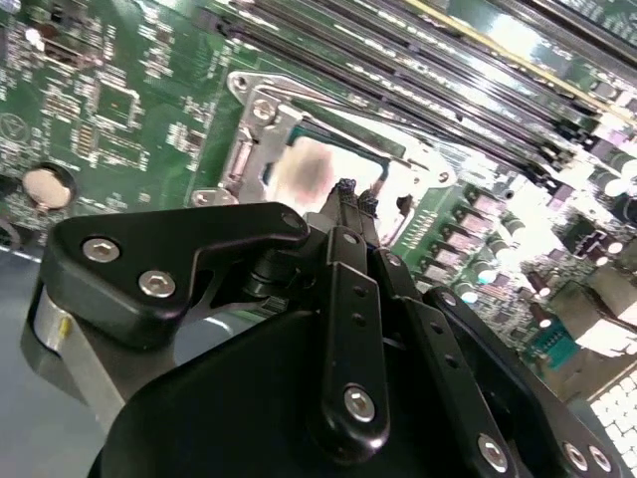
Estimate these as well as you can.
### what is distance of the spot at (x=237, y=293) to the camera
Tell me briefly.
The camera is 0.106m from the spot at (x=237, y=293).

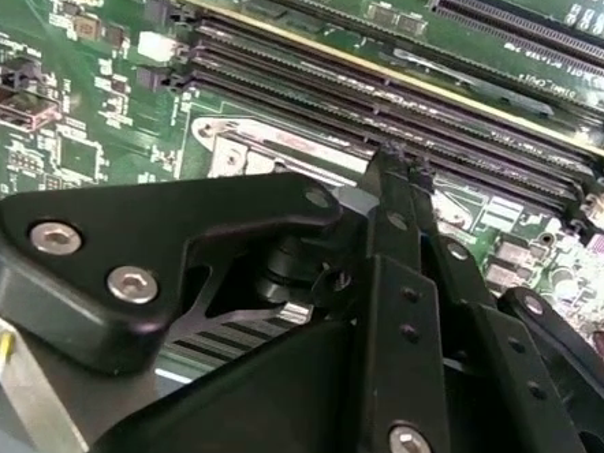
### what is distance of the spot at (x=287, y=60) to the camera
Tell me briefly.
The camera is 0.171m from the spot at (x=287, y=60).

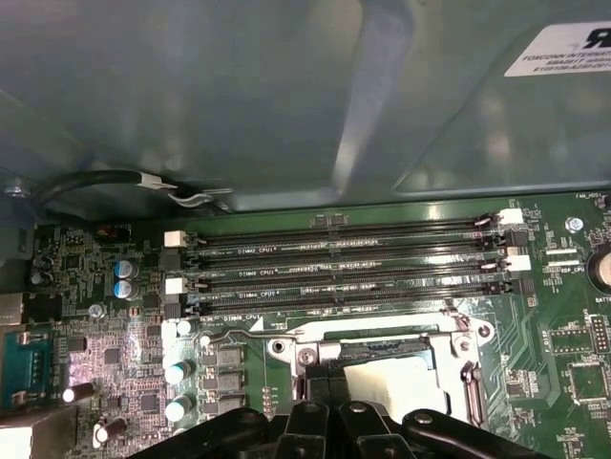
### what is distance of the spot at (x=203, y=232) to the camera
Tell me briefly.
The camera is 0.178m from the spot at (x=203, y=232).

